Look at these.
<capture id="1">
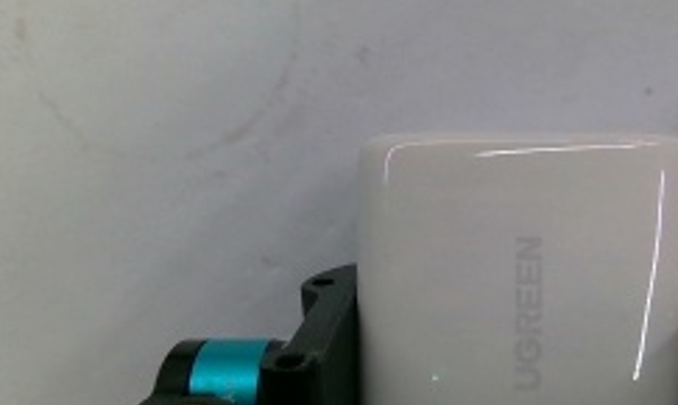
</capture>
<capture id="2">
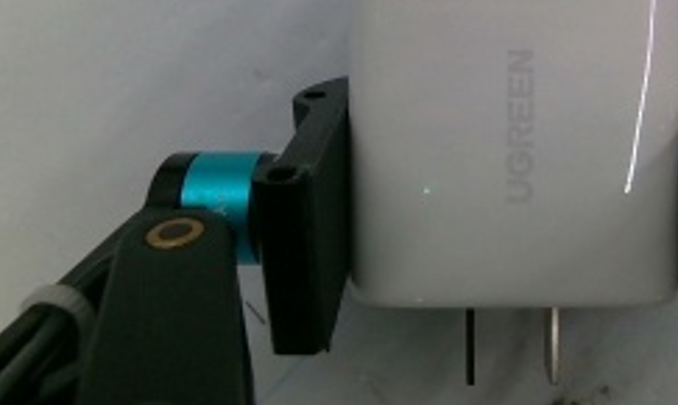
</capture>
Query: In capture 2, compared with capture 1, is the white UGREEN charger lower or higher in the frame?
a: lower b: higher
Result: b: higher
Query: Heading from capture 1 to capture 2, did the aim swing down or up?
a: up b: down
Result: b: down
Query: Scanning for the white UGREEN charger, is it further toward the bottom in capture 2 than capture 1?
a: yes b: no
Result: b: no
